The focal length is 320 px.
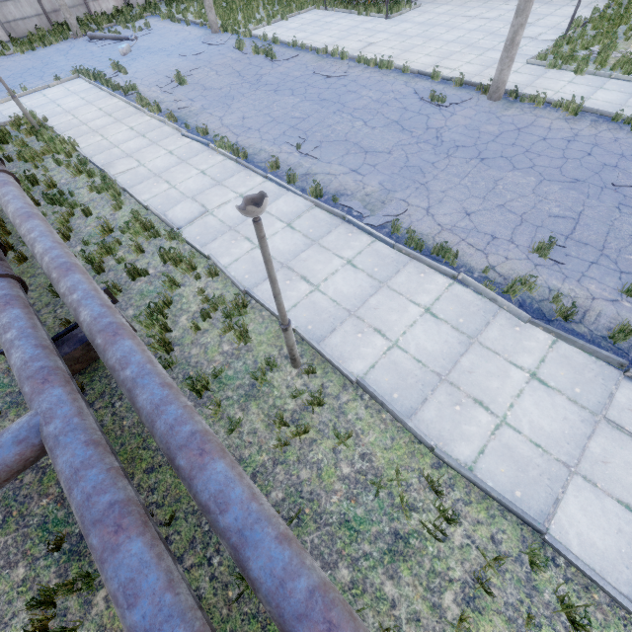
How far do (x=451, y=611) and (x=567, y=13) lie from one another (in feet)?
82.8

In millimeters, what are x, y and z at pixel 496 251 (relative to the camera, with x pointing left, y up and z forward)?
(-3905, 1402, 6848)

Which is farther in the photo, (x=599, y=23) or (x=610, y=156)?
(x=599, y=23)

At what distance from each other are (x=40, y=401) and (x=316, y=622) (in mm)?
4165

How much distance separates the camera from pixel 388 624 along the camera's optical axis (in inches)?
142

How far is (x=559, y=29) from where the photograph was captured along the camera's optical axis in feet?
48.6

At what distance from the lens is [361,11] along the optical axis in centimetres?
1862

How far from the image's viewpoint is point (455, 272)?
21.0 ft

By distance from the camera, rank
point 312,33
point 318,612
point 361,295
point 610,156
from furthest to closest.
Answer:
point 312,33, point 610,156, point 361,295, point 318,612

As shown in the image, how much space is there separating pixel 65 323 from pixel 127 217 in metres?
3.55

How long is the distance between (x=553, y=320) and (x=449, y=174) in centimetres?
496

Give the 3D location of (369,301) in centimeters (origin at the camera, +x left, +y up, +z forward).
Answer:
(-107, 29, 631)

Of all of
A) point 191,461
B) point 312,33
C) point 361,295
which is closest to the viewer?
point 191,461

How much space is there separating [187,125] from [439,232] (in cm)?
991

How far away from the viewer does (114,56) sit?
17.8 metres

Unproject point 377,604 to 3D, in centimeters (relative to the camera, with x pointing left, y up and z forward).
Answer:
(-72, -338, 370)

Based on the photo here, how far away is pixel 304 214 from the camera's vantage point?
26.6 ft

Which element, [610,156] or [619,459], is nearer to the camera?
[619,459]

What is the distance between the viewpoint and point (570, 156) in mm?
8711

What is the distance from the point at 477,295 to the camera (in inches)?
244

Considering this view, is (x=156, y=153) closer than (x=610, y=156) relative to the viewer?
No

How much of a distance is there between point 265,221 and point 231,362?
158 inches

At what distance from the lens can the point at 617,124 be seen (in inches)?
373
